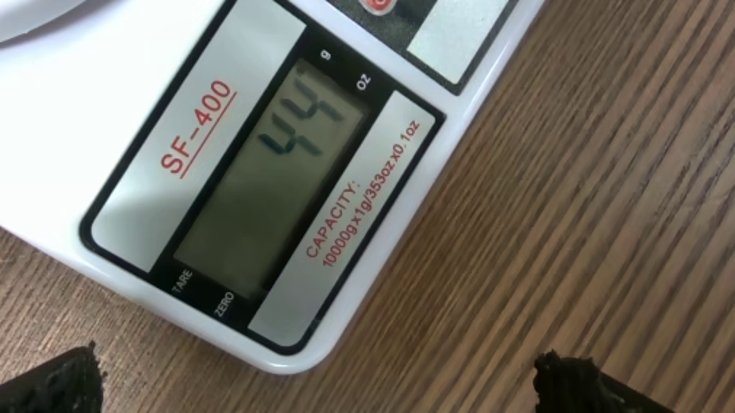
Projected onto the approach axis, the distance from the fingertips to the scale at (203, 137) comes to 0.03 meters.
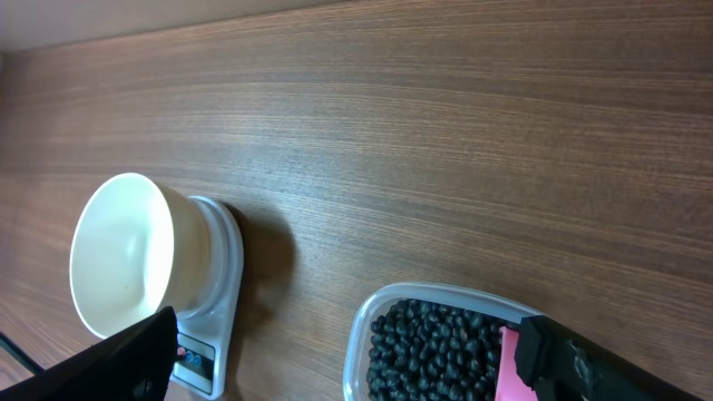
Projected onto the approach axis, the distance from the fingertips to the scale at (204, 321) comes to 0.24 meters.
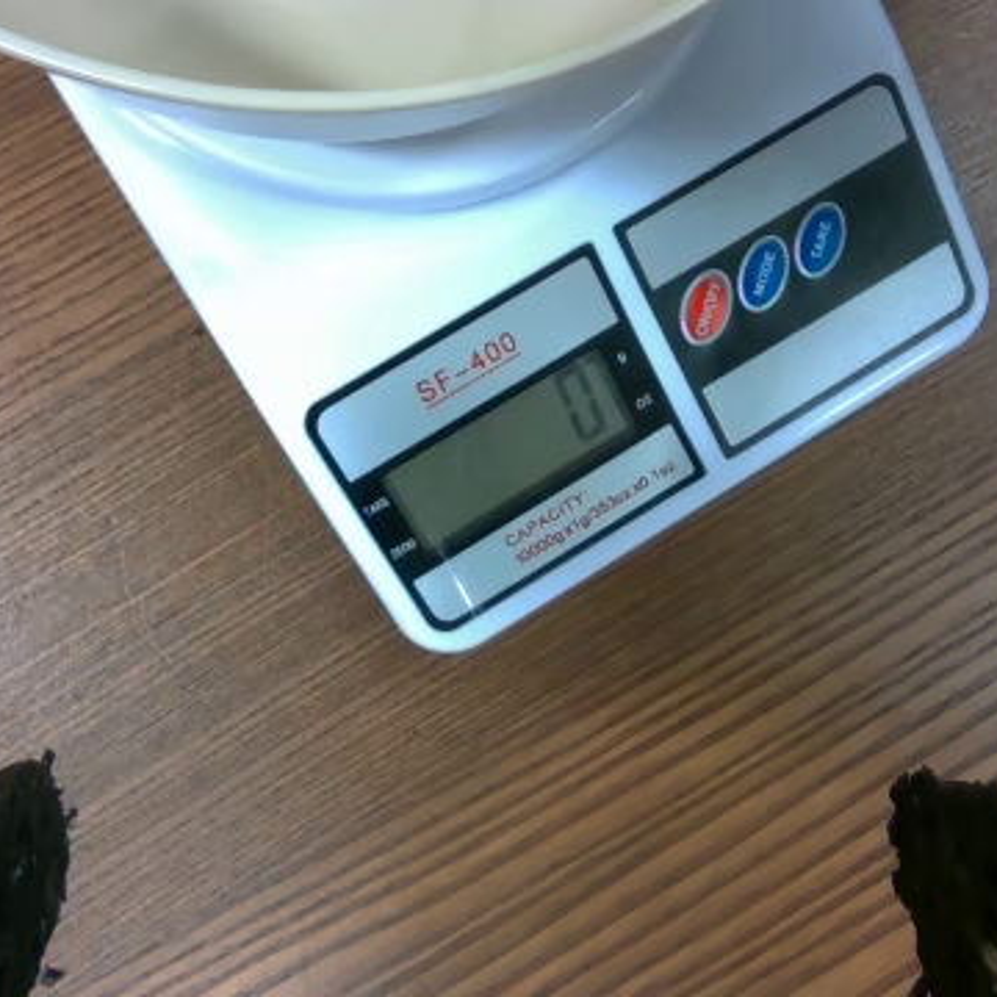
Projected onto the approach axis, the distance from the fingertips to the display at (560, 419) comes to 0.10 meters.
